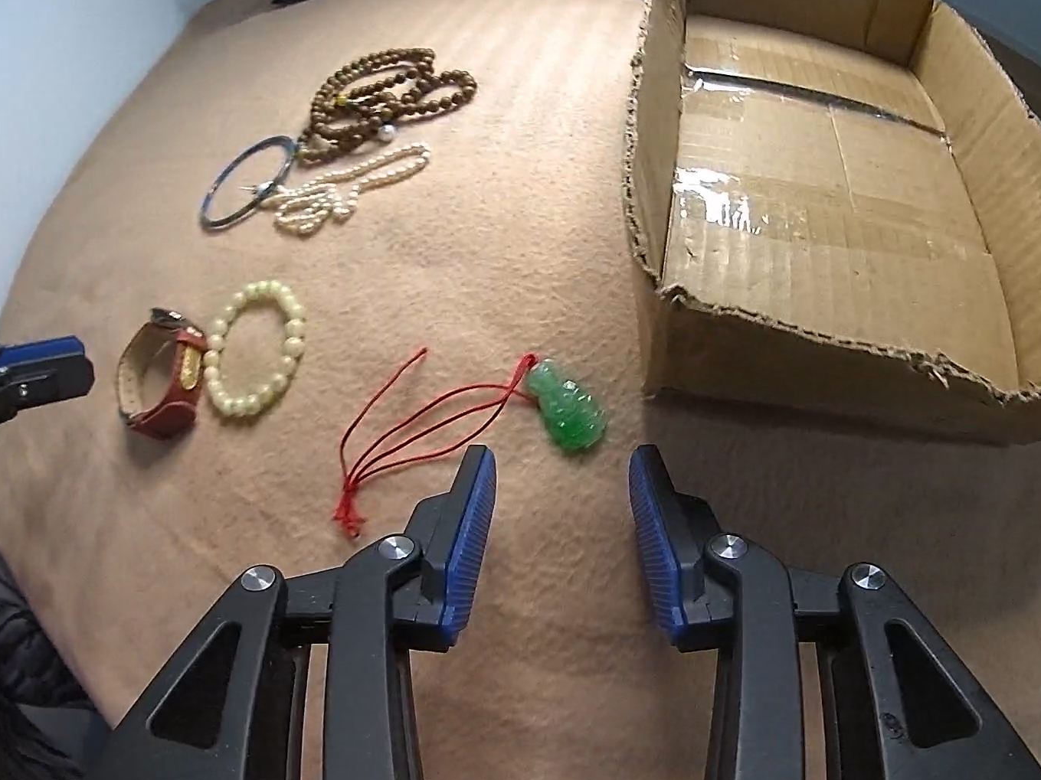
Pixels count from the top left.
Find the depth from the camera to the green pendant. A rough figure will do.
Around 140 millimetres.

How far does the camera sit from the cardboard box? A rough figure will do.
Around 155 millimetres.

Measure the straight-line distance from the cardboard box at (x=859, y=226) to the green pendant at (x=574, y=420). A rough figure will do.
Around 132 millimetres.

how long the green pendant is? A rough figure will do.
Around 30 millimetres.

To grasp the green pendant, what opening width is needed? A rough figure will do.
Around 15 millimetres.

